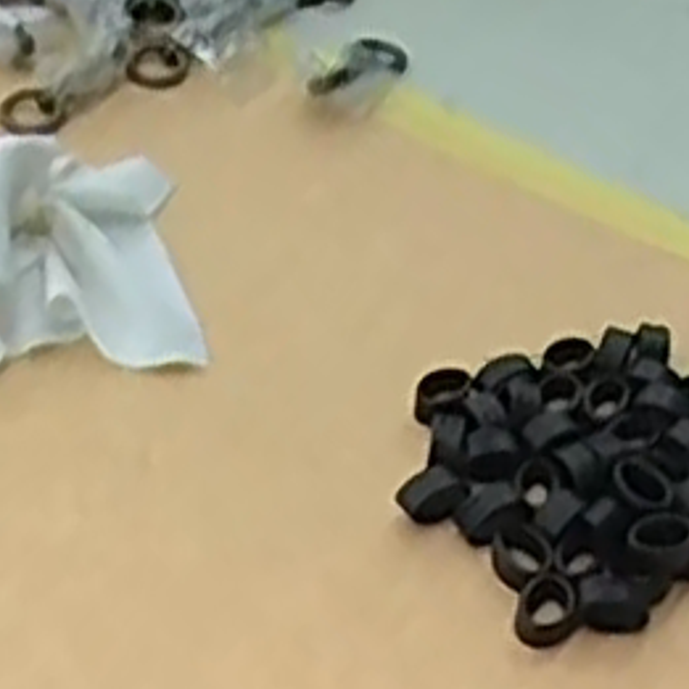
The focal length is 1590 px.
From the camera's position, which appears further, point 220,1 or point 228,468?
point 220,1

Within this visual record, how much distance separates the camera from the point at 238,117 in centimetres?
61.8

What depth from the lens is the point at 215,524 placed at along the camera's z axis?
468 millimetres

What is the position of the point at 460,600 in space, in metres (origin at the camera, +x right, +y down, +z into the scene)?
(0.033, 0.073, 0.446)

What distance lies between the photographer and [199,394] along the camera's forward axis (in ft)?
1.664

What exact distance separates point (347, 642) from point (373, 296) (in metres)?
0.150

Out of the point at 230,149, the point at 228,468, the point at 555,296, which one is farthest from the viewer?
the point at 230,149

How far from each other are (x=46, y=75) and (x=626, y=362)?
0.824 feet

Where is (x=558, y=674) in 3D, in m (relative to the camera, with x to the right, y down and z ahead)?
(0.058, 0.090, 0.425)

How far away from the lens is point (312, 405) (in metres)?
0.508

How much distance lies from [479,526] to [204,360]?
0.113 m

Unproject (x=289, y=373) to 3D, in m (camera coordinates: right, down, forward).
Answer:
(-0.018, 0.010, 0.518)

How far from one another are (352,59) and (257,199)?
0.292 feet

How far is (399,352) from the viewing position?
529mm

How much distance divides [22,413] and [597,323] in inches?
7.42

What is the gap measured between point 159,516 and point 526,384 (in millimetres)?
120

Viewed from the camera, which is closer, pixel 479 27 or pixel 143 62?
pixel 143 62

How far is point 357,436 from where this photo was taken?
1.636 ft

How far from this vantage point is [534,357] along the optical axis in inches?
20.26

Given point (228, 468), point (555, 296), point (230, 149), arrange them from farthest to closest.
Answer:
point (230, 149), point (555, 296), point (228, 468)

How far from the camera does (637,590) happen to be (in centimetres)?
43.6

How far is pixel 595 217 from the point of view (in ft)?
1.910

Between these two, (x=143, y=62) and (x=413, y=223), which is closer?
(x=413, y=223)
